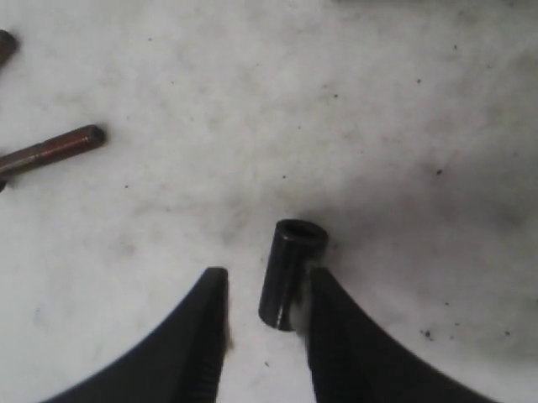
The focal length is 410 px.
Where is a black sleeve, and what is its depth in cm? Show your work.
Position in the image: (290, 273)
Edges: (280, 330), (304, 221)
Size in pixels = √((304 - 280)² + (330 - 221)²) = 112 px
Real size ≈ 3.7 cm
Depth = focal length · real size / size in pixels = 410 · 3.7 / 112 = 13.5 cm
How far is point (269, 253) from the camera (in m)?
0.150
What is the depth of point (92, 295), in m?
0.188
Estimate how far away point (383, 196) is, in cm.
13.1
